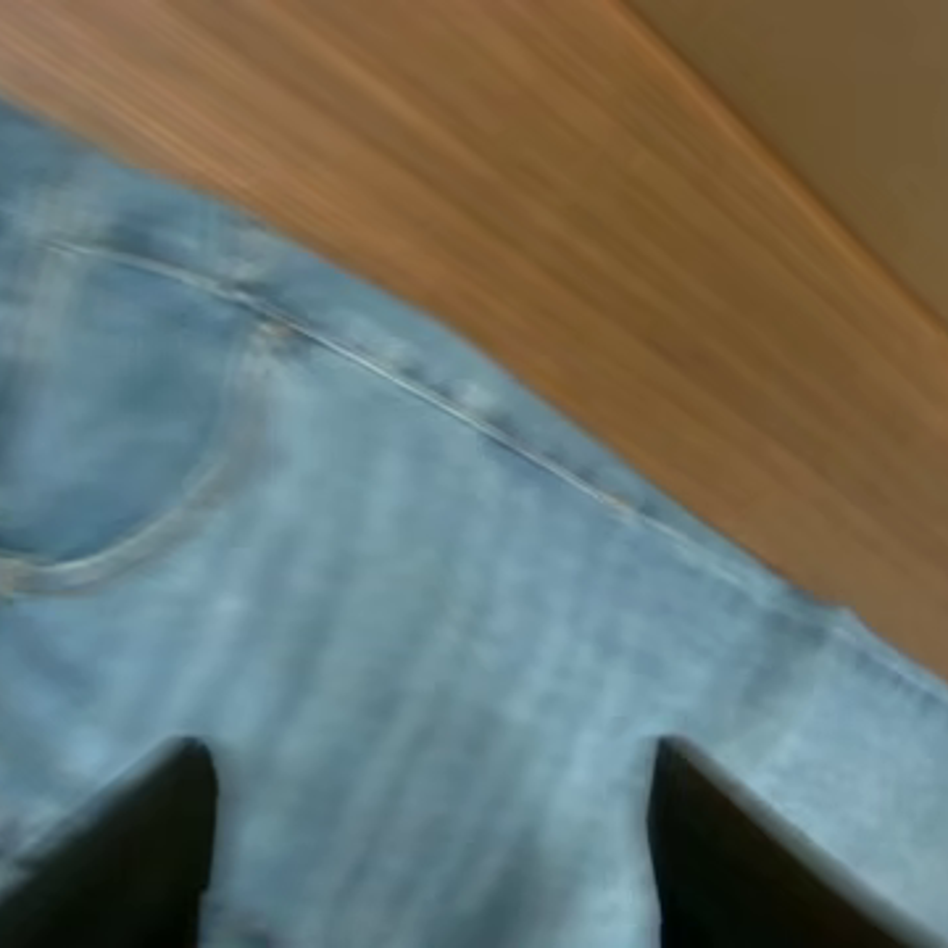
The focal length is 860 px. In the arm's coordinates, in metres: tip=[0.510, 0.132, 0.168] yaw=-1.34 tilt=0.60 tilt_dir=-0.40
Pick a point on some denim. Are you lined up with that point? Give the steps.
Denim: pixel (114, 499)
Spot straight below the gripper: (208, 594)
Gap right in the picture ≈ -0.027 m
Gap up in the picture ≈ 0.029 m
Picture right, in the arm's axes = (cos(yaw), sin(yaw)) = (cos(-1.34), sin(-1.34)) = (0.229, -0.973)
Picture up, in the arm's axes = (-sin(yaw), cos(yaw)) = (0.973, 0.229)
Move = gap right * picture right + gap up * picture up = -0.027 * (0.229, -0.973) + 0.029 * (0.973, 0.229) = (0.022, 0.033) m
Goal = tip + move = (0.510, 0.132) + (0.022, 0.033) = (0.532, 0.165) m
Length of the move = sqrt(0.022^2 + 0.033^2) = 0.040 m
Lined up (within 0.02 m)? 0.040 >= 0.02, so no
